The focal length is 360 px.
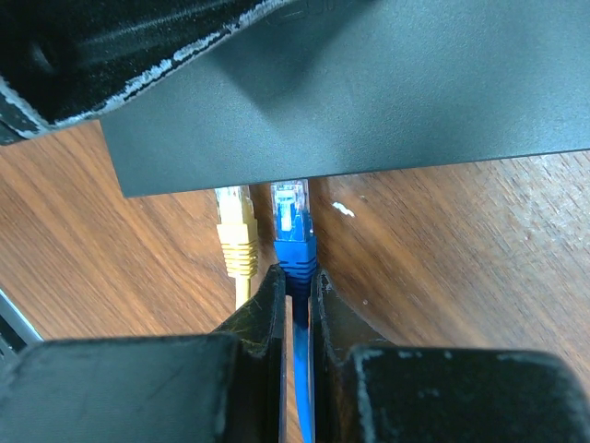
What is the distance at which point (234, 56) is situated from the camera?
10.2 centimetres

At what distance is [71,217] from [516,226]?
0.207 meters

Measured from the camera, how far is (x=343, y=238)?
0.465 feet

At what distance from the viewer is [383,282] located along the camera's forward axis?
0.467 ft

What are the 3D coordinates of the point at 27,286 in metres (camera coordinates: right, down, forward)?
(-0.175, 0.038, 0.228)

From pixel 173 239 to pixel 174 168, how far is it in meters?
0.061

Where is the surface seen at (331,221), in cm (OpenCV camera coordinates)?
(1.1, -0.2, 14.1)

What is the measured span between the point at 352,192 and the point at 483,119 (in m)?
0.053

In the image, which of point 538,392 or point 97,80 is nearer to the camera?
point 538,392

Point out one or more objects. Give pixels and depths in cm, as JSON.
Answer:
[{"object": "blue plug", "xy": [291, 217], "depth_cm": 12.2}, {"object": "switch", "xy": [369, 92], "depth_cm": 9.6}, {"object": "yellow plug", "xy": [234, 226], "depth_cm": 13.3}]

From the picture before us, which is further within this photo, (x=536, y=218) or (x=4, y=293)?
(x=4, y=293)

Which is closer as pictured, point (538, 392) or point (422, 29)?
point (538, 392)

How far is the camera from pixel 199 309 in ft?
0.597

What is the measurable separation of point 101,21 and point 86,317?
202 mm

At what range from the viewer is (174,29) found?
0.225 feet

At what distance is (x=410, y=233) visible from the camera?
13.2cm

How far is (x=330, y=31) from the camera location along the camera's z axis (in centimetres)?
9.3

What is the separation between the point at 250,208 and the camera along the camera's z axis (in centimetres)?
13.7
